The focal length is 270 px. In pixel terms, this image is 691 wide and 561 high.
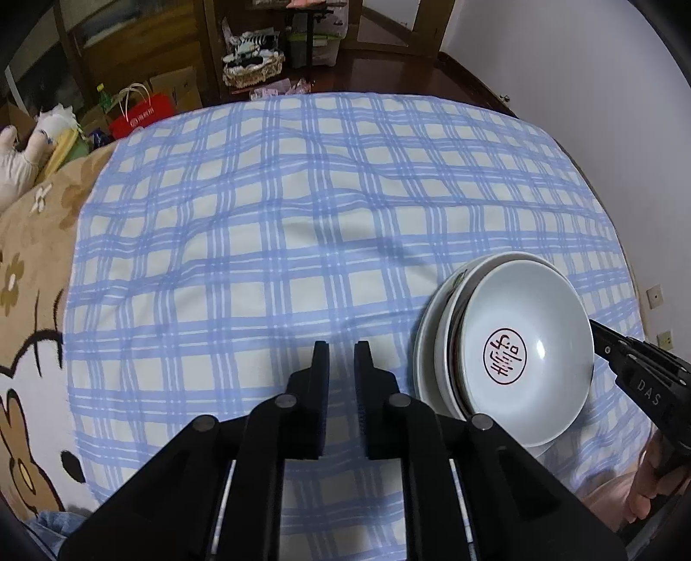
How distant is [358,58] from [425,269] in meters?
1.794

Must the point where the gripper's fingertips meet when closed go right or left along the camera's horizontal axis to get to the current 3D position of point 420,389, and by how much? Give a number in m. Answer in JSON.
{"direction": "right", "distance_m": 0.055}

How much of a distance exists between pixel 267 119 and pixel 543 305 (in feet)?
1.135

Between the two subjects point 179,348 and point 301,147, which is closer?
point 179,348

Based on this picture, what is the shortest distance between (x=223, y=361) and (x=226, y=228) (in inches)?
4.68

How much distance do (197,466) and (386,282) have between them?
7.61 inches

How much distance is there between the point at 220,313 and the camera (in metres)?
0.198

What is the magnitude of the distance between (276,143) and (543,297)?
0.959 ft

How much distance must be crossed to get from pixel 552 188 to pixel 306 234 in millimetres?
375

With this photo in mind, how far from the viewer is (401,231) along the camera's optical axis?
22.9cm

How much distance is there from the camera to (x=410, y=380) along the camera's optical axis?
19.5 centimetres

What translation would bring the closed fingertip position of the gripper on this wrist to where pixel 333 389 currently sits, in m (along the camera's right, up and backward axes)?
(-0.006, -0.046, -0.057)

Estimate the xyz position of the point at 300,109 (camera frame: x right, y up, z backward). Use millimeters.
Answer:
(-56, 229, -300)

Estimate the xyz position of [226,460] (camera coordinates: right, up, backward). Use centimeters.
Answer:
(-3.5, -5.5, -6.2)

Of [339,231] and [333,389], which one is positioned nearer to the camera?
[333,389]

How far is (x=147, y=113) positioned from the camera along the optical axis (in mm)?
561

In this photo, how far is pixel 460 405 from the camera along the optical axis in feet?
0.417

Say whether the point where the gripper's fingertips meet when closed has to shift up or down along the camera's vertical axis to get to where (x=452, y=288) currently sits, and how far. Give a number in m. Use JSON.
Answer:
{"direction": "up", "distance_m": 0.030}

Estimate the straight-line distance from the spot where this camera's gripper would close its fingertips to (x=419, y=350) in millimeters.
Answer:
74

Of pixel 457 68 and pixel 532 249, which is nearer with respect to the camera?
pixel 532 249

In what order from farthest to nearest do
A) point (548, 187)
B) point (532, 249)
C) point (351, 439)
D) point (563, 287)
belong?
1. point (548, 187)
2. point (532, 249)
3. point (351, 439)
4. point (563, 287)

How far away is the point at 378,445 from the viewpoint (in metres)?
0.066

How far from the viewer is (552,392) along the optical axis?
0.448 feet

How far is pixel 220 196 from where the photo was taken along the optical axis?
0.245 meters

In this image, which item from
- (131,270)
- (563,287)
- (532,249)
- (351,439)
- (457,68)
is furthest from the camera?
(457,68)

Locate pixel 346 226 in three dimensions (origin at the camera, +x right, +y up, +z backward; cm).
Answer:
(0.4, 4.7, -22.4)

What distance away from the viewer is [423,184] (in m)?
0.266
